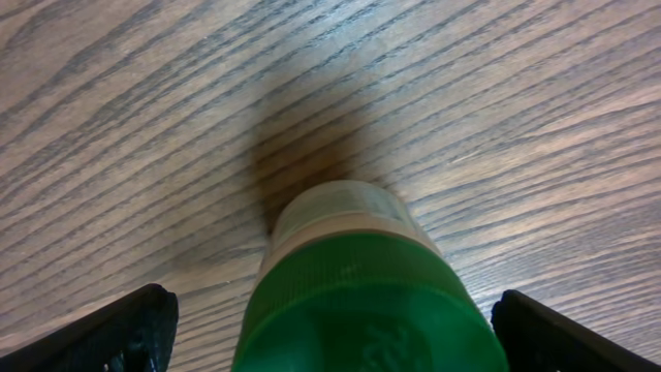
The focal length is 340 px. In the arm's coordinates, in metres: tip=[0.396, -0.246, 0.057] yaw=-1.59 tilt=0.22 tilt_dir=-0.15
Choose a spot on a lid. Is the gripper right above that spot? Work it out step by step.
Lid: at (362, 300)
Spot straight below the gripper: (326, 229)
Gap right in the picture ≈ 0.007 m
Gap up in the picture ≈ 0.016 m, after correcting for the viewing angle (in raw pixels, the point is below the landing spot)
Picture right, in the arm's axes = (cos(yaw), sin(yaw)) = (cos(-1.59), sin(-1.59)) = (-0.019, -1.000)
Picture up, in the arm's axes = (-sin(yaw), cos(yaw)) = (1.000, -0.019)
Move = gap right × picture right + gap up × picture up = 0.007 × (-0.019, -1.000) + 0.016 × (1.000, -0.019) = (0.016, -0.007) m
Target = tip + move = (0.396, -0.246) + (0.016, -0.007) = (0.412, -0.253) m
Distance to move = √(0.016² + (-0.007)²) = 0.017 m
Lined up (within 0.02 m)? 0.017 < 0.02, so yes
